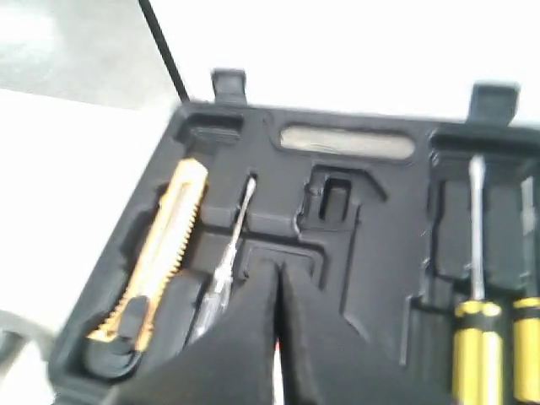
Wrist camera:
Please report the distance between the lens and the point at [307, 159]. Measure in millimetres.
275 mm
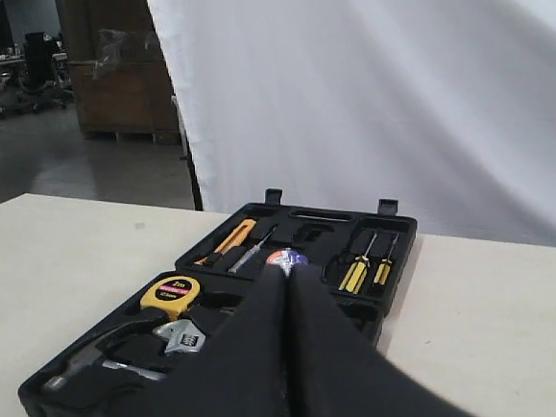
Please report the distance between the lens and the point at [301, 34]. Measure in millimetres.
1100 mm
